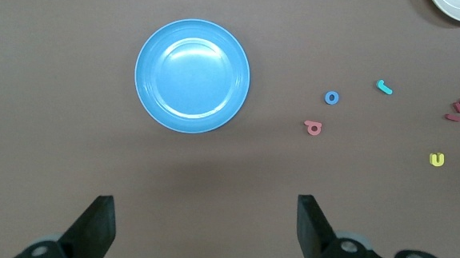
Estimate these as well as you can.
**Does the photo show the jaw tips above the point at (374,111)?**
no

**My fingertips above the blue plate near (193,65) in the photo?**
no

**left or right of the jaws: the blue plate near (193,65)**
left

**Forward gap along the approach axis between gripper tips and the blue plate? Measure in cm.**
39.4 cm

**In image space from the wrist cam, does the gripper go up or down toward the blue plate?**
up

